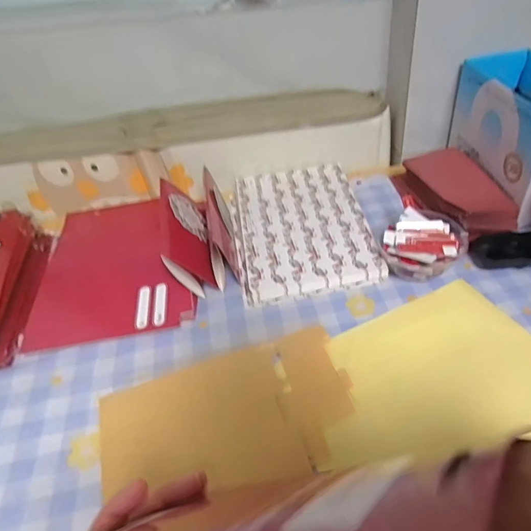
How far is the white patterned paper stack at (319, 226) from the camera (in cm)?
58.9
